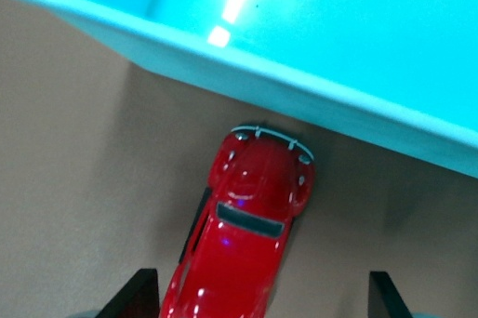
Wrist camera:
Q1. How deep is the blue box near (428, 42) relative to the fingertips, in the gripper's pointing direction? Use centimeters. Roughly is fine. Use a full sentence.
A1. The gripper's remaining advance to be level with the blue box near (428, 42) is 5cm.

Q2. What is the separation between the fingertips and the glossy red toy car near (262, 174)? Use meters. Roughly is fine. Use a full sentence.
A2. The gap between the jaw tips and the glossy red toy car near (262, 174) is about 0.05m.

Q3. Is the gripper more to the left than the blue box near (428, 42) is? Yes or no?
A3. yes

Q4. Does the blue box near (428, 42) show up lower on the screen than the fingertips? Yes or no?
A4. No.

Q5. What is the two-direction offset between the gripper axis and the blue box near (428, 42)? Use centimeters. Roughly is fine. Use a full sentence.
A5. In the tool frame, pointing the fingers straight at the blue box near (428, 42) calls for a shift of 9cm right and 11cm up.

